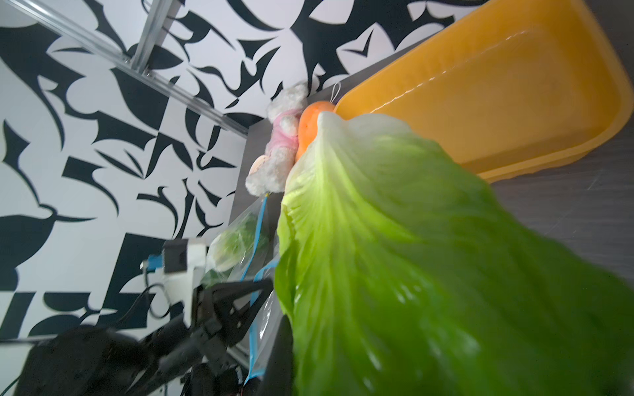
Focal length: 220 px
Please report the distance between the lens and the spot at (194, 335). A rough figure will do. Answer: It's about 239 millimetres away.
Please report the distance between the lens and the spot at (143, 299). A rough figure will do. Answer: It's about 699 millimetres away.
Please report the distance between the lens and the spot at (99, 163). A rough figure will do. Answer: It's about 642 millimetres away.
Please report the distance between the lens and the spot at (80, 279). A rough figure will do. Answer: It's about 602 millimetres away.
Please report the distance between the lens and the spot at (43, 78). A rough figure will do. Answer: It's about 572 millimetres away.
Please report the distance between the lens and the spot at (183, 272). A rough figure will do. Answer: It's about 253 millimetres away.
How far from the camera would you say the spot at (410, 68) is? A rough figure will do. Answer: 400 millimetres, roughly.
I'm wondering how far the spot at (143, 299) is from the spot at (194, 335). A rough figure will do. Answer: Just about 622 millimetres.
